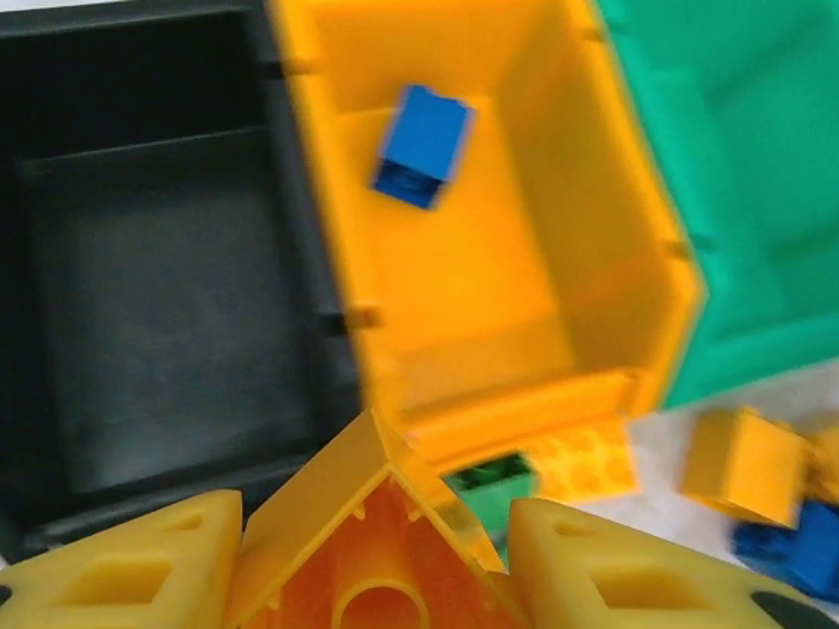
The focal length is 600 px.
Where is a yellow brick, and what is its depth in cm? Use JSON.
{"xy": [746, 460], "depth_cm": 24.6}
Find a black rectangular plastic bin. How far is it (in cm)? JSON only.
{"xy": [137, 351], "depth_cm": 24.5}
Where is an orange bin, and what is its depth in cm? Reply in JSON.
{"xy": [516, 311], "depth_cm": 27.5}
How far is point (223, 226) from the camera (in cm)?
26.2
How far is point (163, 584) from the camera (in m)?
0.065
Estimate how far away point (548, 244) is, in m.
0.277
